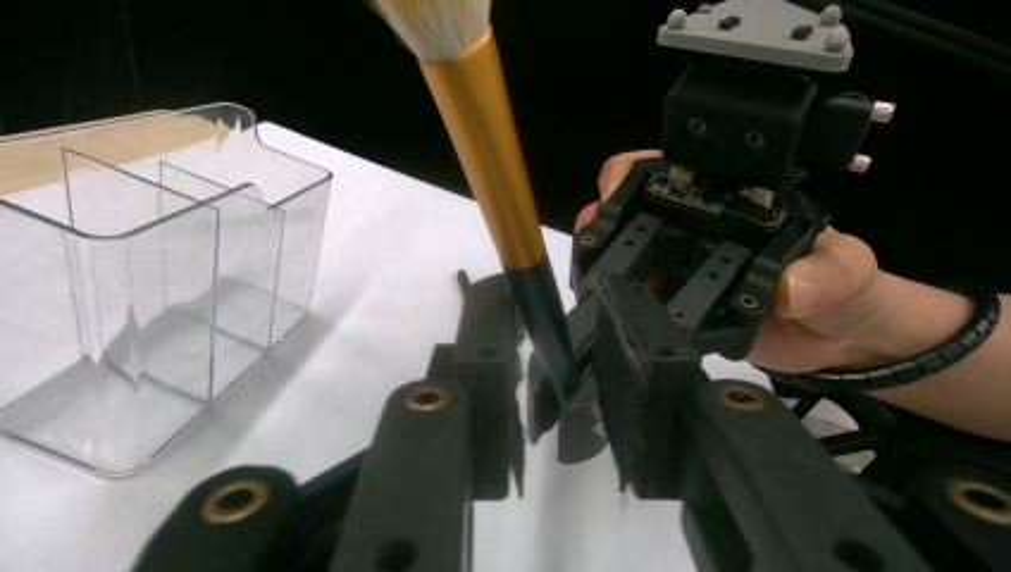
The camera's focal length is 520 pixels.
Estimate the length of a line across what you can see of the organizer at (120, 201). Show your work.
True span: about 13.2 cm
Edge pixels: (165, 113), (165, 444)
Apparent span = 444 - 113 = 331 px
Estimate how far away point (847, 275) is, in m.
0.175
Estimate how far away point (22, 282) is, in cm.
14.7
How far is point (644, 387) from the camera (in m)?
0.075
